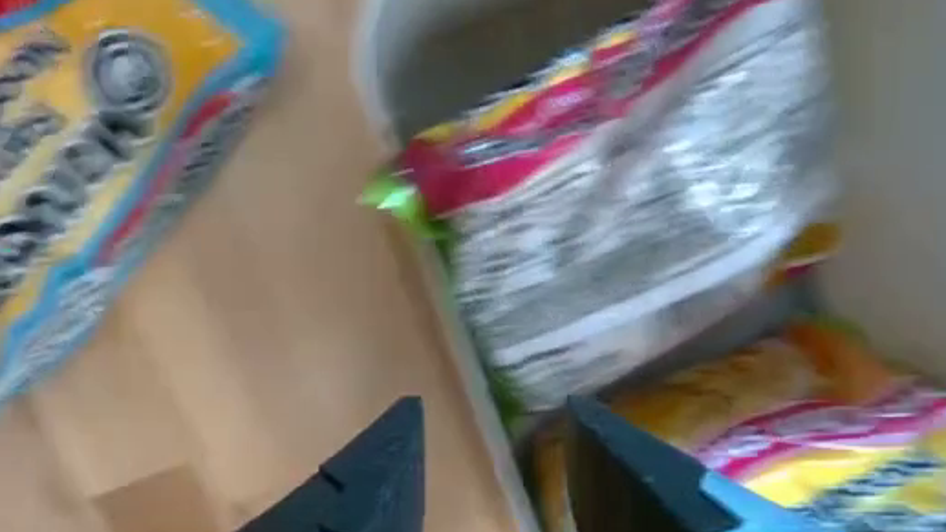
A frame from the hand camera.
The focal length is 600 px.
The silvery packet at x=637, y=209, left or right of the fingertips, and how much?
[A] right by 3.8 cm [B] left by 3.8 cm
[A]
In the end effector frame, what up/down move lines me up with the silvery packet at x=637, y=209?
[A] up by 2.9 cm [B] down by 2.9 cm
[A]
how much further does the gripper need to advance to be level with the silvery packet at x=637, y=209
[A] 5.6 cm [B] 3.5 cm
[A]
